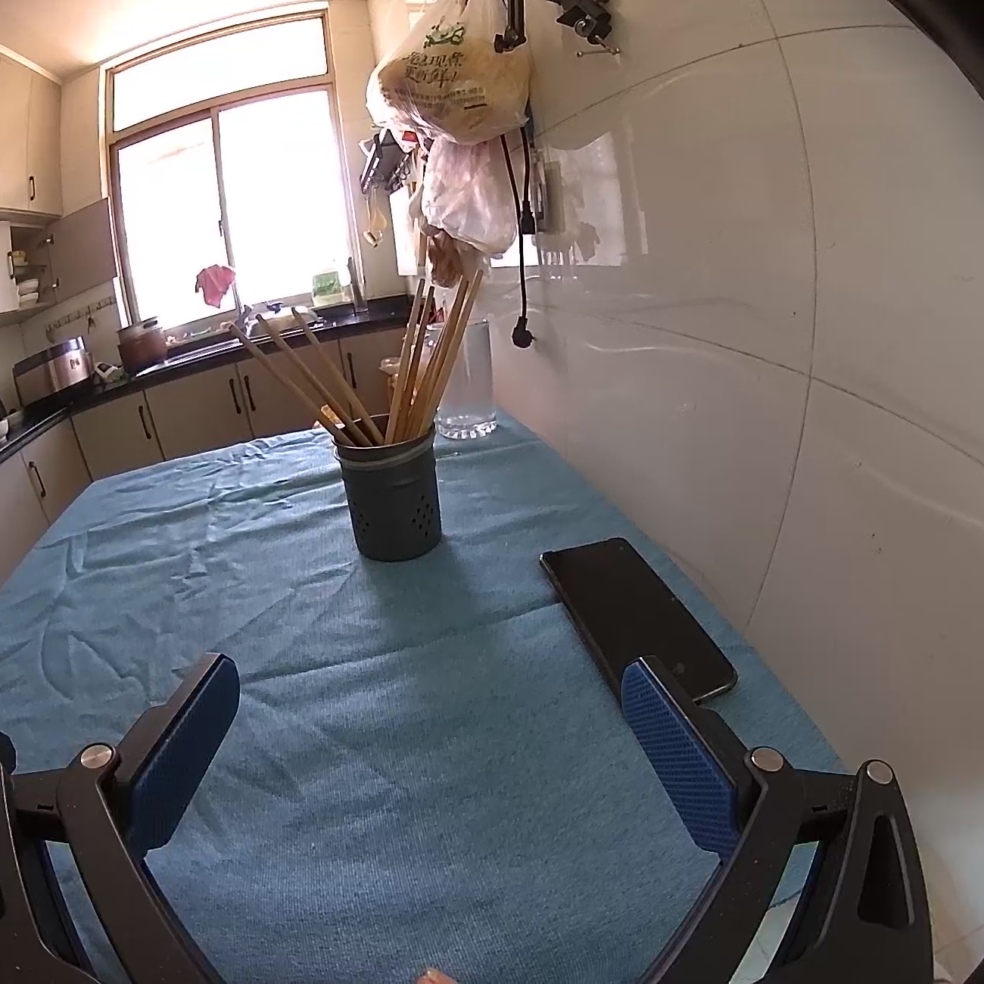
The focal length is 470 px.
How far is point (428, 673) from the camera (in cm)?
27.0
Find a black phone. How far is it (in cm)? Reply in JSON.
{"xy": [625, 613], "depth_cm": 28.0}
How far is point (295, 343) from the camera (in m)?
1.46
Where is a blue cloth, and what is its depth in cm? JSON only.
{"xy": [431, 783], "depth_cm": 20.4}
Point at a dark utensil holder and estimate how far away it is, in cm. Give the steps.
Position in the image: (390, 483)
Opposite edges: (348, 507), (437, 489)
Size in the image = sqrt((437 - 348)^2 + (507 - 489)^2) = 91 px
True size: about 7.1 cm
Distance = focal length * true size / size in the image = 470 * 7.1 / 91 = 36.7 cm
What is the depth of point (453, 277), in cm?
109.3
